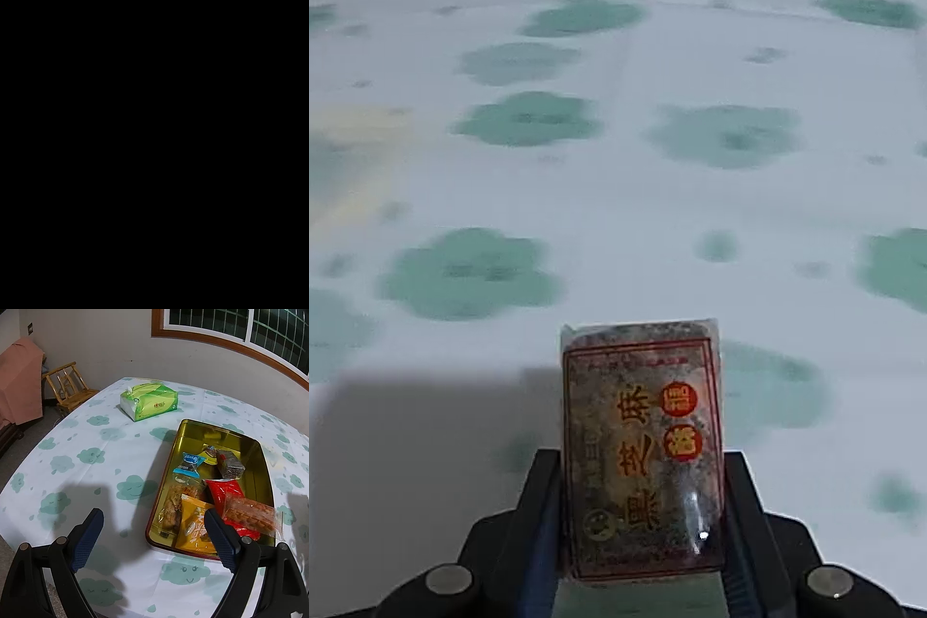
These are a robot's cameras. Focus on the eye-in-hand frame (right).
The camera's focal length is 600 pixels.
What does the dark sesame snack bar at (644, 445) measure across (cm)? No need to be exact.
approx. 3 centimeters
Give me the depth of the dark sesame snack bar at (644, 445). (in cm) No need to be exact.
approx. 11 centimeters
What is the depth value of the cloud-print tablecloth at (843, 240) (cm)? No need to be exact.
approx. 21 centimeters
